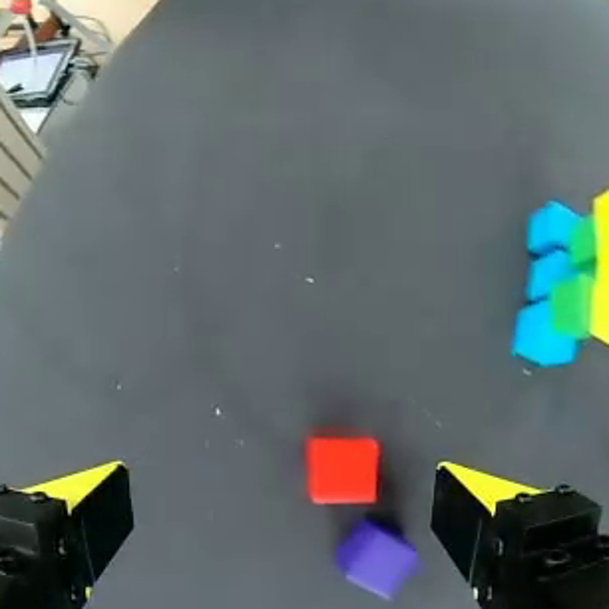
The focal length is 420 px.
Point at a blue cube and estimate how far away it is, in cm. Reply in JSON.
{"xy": [552, 225], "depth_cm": 23.8}
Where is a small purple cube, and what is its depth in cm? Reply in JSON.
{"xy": [375, 560], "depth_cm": 18.0}
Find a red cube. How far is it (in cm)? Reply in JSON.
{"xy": [339, 464], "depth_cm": 18.7}
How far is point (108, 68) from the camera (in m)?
0.255
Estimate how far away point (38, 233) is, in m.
0.227
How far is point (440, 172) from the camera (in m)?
0.258
